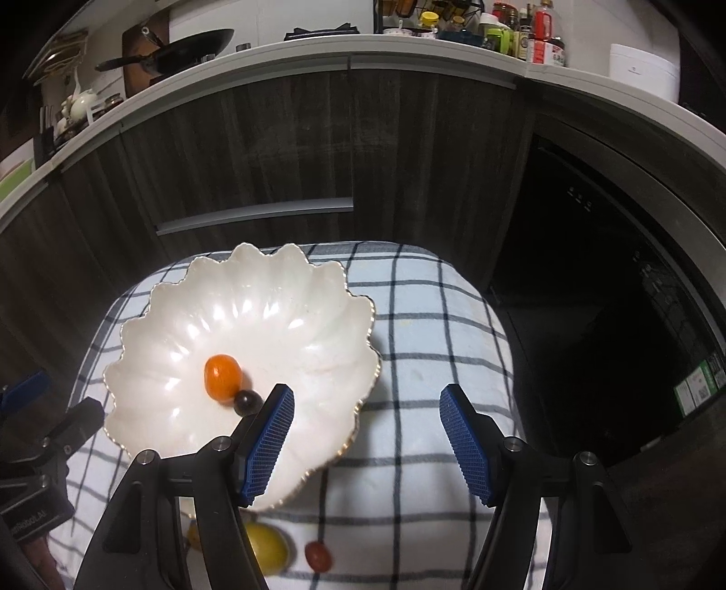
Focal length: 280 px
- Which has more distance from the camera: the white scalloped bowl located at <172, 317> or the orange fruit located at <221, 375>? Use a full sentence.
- Of the orange fruit located at <221, 375> and the white scalloped bowl located at <172, 317>, the one farther from the camera is the white scalloped bowl.
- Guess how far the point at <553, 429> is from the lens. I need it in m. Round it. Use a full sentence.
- The camera is separated from the point at <553, 429> by 0.47 meters.
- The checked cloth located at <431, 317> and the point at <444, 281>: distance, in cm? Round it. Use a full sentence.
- Taking depth into account, the checked cloth located at <431, 317> and the point at <444, 281> are 7 centimeters apart.
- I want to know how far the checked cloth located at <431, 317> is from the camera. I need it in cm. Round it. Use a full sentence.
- The z-distance from the camera to the checked cloth located at <431, 317> is 31 centimeters.
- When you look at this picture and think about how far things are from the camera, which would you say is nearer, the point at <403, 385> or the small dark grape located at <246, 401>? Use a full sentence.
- Measured from the camera, the closer of the point at <403, 385> and the small dark grape located at <246, 401> is the small dark grape located at <246, 401>.
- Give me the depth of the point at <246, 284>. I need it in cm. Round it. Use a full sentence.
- From the viewpoint of this photo, the point at <246, 284> is 31 centimeters away.
